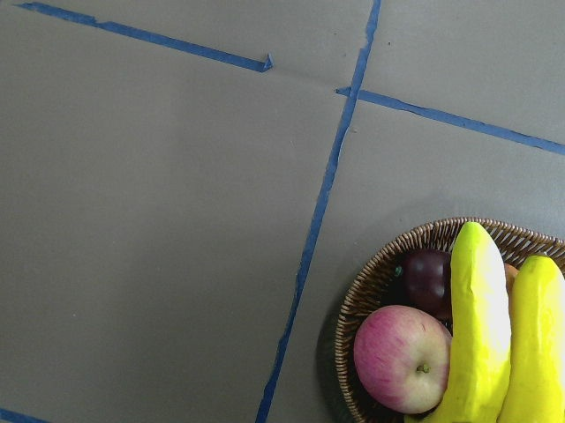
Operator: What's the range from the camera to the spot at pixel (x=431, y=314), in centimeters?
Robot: ~34.1 centimeters
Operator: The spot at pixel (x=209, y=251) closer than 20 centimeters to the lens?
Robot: No
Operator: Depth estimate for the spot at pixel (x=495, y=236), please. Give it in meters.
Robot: ~0.365 meters
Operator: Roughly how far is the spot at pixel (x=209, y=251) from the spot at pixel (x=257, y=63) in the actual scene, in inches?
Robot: ~7.7 inches
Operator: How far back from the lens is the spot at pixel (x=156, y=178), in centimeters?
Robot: ~40.6 centimeters
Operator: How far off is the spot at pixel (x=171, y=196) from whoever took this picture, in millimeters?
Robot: ~406 millimeters
